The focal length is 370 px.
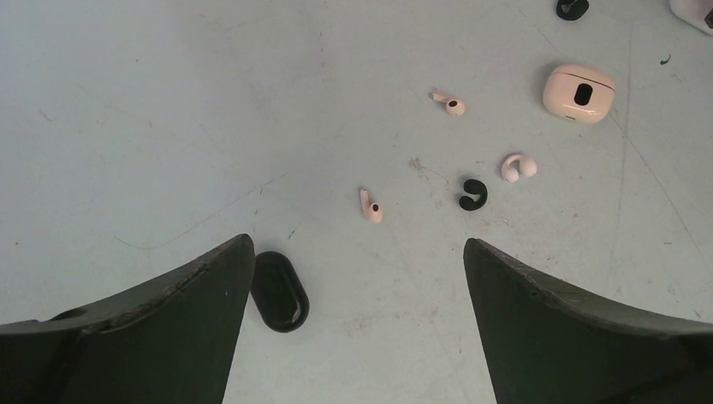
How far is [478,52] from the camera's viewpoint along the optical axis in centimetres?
33.2

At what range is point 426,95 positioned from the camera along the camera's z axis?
32.9cm

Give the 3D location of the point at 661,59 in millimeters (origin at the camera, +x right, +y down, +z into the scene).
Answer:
(269, -126, 318)

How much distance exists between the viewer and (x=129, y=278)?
324 millimetres

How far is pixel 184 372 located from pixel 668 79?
41.5 cm

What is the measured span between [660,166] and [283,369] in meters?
0.359

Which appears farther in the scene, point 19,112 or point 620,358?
point 19,112

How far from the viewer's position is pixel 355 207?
0.319 m

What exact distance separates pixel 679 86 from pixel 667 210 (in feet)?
0.367

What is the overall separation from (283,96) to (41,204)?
0.246 meters

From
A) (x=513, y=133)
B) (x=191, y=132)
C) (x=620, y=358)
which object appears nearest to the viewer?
(x=620, y=358)

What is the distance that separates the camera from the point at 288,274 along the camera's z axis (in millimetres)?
298

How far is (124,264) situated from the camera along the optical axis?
326 mm

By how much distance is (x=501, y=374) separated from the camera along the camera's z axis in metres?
0.113

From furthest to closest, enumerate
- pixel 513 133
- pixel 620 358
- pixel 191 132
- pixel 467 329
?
pixel 191 132 > pixel 513 133 > pixel 467 329 > pixel 620 358

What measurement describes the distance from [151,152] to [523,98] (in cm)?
34.0

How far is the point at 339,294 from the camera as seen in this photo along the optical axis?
30.8 cm

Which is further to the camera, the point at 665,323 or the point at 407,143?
the point at 407,143

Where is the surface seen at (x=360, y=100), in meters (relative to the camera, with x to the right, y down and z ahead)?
(0.004, -0.092, 0.333)

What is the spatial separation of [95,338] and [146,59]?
0.367 m

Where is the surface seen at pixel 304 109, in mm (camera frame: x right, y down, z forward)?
(-47, -85, 336)

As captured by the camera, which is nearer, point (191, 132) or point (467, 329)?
point (467, 329)

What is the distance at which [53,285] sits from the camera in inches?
12.93
